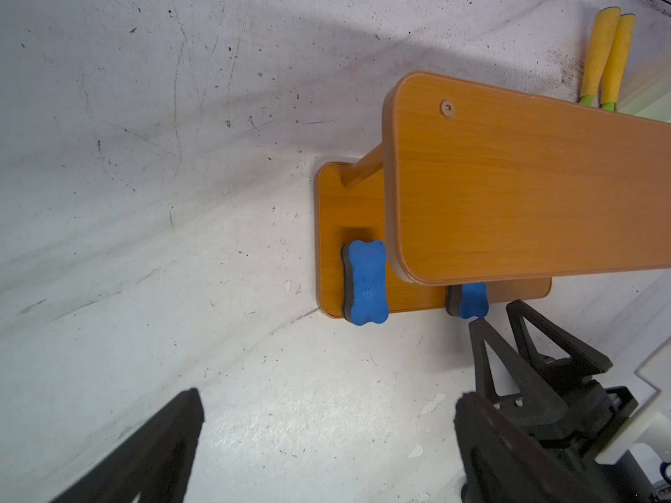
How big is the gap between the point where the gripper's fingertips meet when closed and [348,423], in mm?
203

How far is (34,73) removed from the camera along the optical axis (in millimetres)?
201

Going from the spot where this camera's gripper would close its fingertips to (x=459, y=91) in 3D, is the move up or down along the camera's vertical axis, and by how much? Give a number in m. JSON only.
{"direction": "up", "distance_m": 0.124}

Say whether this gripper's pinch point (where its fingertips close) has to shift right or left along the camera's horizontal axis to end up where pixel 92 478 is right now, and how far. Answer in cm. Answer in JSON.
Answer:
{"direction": "left", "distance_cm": 5.1}

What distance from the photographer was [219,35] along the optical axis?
0.796 feet

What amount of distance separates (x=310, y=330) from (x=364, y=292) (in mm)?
61

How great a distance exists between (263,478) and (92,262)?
0.215m

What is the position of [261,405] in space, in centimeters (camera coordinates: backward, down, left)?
(-24.6, 12.4, 6.4)

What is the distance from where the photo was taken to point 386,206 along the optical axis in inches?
5.33

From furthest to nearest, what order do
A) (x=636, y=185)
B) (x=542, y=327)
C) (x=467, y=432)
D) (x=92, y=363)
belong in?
1. (x=542, y=327)
2. (x=92, y=363)
3. (x=636, y=185)
4. (x=467, y=432)

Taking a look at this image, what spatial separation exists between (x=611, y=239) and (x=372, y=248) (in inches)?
6.13

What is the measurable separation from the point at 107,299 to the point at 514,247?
276 millimetres

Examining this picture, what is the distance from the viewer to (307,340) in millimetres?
260

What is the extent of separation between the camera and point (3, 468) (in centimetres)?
19.1

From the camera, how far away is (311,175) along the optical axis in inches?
10.45

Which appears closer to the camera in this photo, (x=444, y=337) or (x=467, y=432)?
(x=467, y=432)

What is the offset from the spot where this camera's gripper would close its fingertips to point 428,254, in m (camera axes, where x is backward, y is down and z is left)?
(-0.037, -0.048, -0.044)

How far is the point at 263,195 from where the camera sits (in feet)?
0.823

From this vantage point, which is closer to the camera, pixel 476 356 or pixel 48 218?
pixel 48 218

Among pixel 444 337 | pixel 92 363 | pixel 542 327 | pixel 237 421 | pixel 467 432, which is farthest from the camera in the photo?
pixel 444 337

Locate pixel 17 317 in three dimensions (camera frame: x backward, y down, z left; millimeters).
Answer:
(-195, 43, 222)

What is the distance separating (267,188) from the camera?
25.2 centimetres

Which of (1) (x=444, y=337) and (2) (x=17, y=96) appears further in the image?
(1) (x=444, y=337)

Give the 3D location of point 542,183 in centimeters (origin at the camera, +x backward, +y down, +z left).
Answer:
(-15.7, -3.5, -11.4)

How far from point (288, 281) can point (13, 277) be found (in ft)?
0.632

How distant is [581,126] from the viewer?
168mm

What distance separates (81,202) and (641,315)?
683 mm
